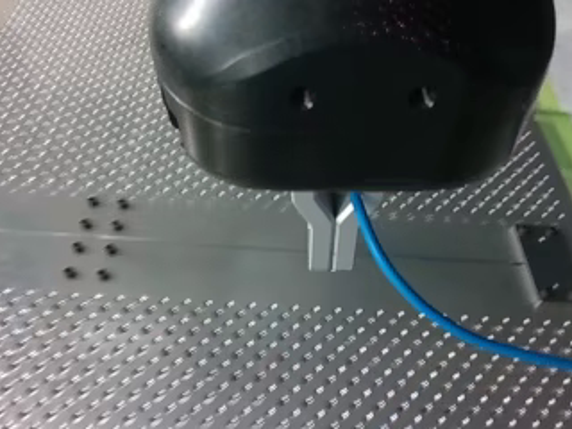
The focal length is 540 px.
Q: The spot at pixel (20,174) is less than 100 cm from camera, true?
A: yep
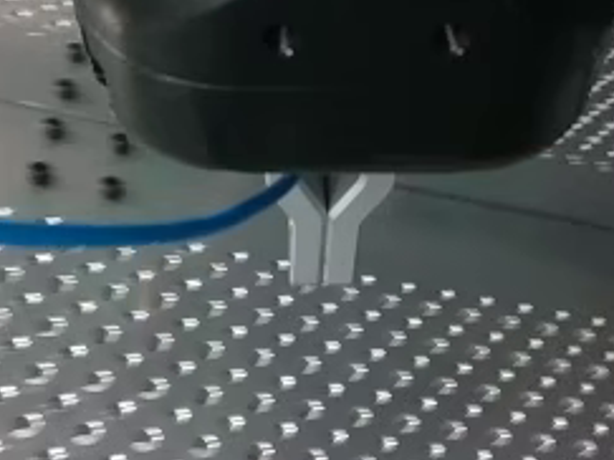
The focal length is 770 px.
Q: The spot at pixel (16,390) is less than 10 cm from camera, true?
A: nope
